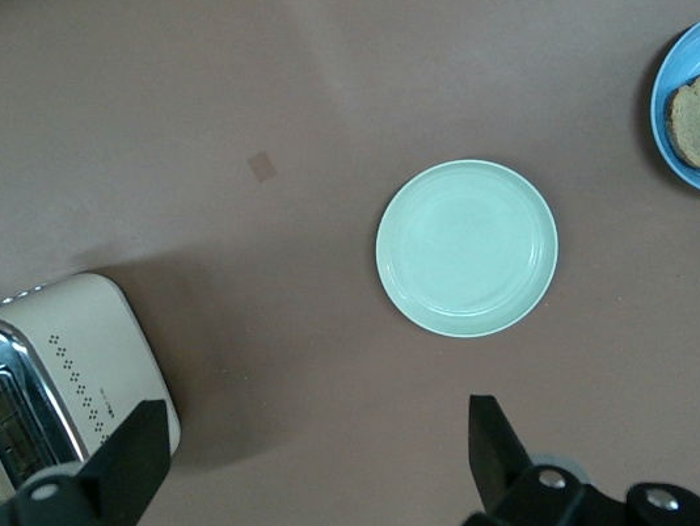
Along the approach axis only, how far from the fingertips to the mint-green plate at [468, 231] (cm)? Round it. Answer: Looks like 41 cm.
Lateral shift needed to align the end effector with the mint-green plate (cm)? Round it. Answer: Roughly 14 cm right for the mint-green plate.
Seen from my wrist camera, is the mint-green plate above or below my line, and how far (cm)? Round it. Answer: 1 cm up in the tool frame.
